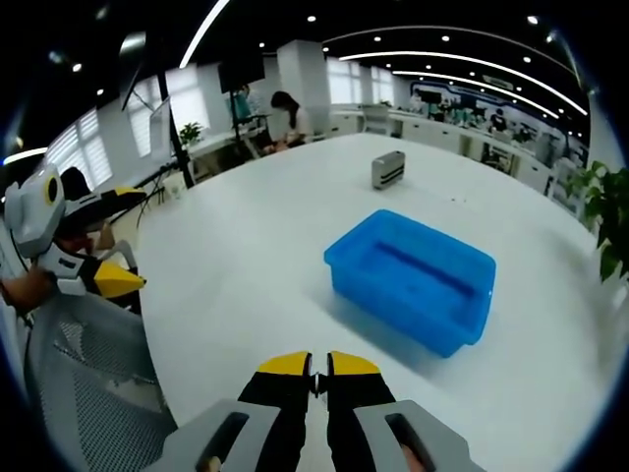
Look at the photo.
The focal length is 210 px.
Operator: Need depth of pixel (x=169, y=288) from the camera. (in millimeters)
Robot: Roughly 257 millimeters
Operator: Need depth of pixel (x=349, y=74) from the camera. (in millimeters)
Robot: Roughly 4029 millimeters
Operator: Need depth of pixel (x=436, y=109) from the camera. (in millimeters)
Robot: Roughly 3583 millimeters
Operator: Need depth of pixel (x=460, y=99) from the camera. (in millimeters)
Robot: Roughly 2991 millimeters
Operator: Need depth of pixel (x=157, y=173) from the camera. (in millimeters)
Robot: Roughly 510 millimeters
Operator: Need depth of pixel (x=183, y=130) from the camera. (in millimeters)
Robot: Roughly 2084 millimeters
